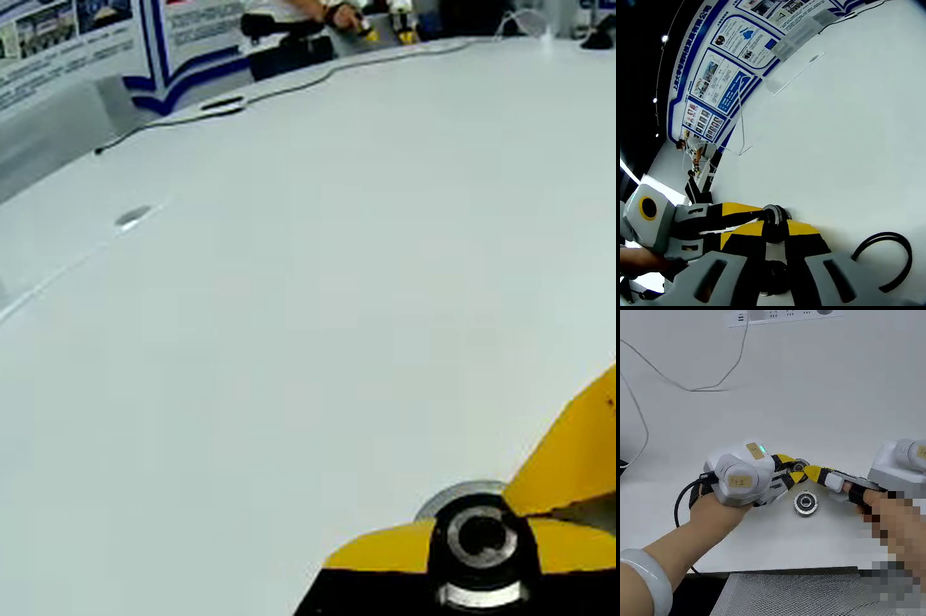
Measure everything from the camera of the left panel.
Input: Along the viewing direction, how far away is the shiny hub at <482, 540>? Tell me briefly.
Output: 0.114m or so.
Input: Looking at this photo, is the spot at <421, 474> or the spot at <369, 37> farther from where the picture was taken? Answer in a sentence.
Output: The spot at <369, 37> is the farther one.
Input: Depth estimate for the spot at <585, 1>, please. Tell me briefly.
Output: Roughly 2.306m from the viewpoint.
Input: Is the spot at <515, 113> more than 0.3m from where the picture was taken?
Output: yes
